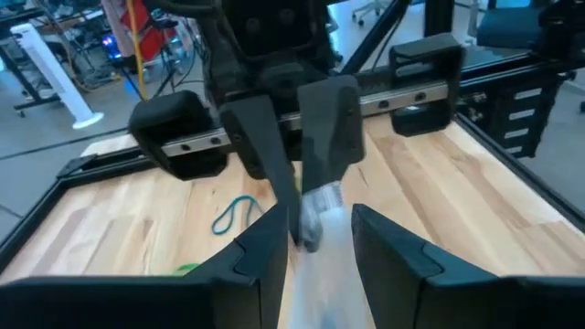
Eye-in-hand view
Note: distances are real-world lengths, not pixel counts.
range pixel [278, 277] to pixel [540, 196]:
388 mm
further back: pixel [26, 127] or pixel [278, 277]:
pixel [26, 127]
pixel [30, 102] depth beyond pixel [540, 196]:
3250 mm
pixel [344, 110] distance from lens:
152 mm
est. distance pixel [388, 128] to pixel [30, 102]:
4645 mm
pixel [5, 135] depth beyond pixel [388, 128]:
2721 mm
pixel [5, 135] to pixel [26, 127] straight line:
192 mm
